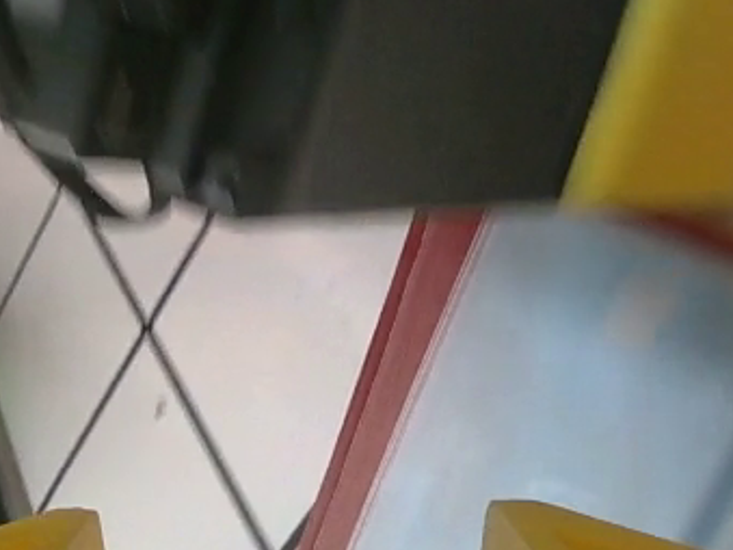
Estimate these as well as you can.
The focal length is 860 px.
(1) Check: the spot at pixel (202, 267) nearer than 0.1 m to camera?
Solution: no
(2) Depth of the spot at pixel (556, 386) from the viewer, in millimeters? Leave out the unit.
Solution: 168
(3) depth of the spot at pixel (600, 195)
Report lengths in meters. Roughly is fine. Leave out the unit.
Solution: 0.10
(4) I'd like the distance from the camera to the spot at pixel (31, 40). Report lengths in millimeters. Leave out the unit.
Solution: 118
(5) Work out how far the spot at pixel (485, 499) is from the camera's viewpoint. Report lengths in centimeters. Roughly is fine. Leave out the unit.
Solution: 17
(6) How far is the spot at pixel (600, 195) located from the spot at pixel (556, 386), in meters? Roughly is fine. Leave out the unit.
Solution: 0.07
